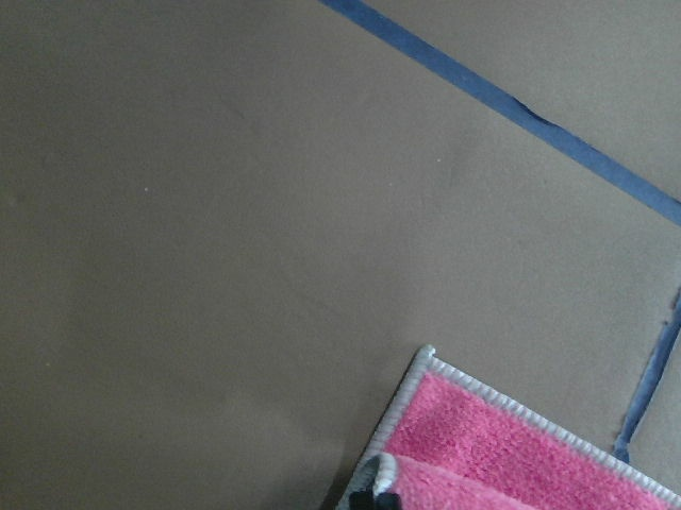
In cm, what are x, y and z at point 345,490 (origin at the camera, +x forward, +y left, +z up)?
(19.3, -0.2, -9.1)

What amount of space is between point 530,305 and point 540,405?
0.042 m

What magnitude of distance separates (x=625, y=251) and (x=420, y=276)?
97 millimetres

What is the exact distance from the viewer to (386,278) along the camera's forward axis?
20.4 centimetres

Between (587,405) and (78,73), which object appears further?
(587,405)

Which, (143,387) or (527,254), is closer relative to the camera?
(143,387)

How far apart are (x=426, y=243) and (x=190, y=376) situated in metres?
0.108

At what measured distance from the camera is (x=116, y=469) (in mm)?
181

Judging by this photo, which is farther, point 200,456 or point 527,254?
point 527,254

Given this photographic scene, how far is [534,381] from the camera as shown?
0.690 ft

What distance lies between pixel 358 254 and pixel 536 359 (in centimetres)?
8.9

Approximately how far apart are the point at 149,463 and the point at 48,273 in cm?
8.0

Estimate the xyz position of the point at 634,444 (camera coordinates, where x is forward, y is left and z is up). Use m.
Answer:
(0.215, -0.128, -0.082)

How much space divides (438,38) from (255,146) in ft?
0.311

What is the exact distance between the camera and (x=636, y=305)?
22.2 centimetres

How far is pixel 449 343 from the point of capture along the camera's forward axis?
0.205 m

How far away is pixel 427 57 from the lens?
21.6 centimetres

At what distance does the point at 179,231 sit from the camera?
7.57 inches

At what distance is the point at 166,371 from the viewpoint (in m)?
0.187

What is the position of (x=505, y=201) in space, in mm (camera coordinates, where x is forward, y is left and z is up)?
(215, -72, 25)

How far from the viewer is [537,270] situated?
0.215 meters
